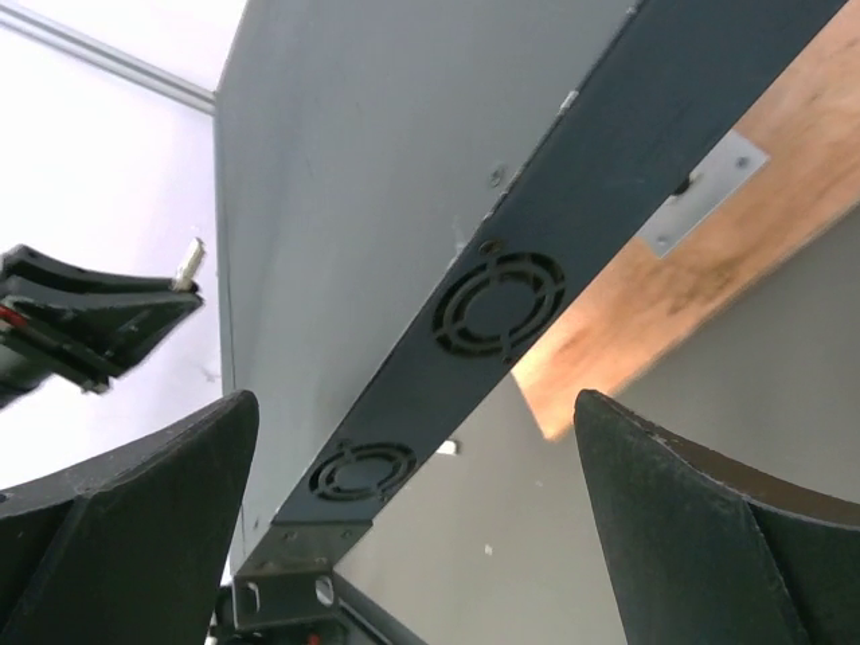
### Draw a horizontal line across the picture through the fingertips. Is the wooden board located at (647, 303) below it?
no

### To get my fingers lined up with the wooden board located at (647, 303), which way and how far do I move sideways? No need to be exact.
0.18 metres to the right

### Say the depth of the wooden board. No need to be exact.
0.42 metres

